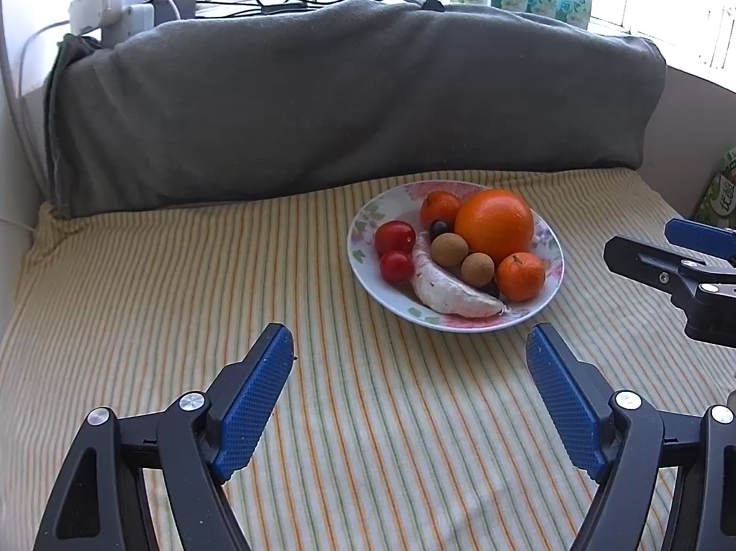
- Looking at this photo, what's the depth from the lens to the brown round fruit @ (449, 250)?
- Roughly 261 mm from the viewpoint.
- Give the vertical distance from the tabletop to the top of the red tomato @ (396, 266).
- It reaches 34 mm.
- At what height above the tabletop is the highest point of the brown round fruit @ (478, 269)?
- It reaches 43 mm.
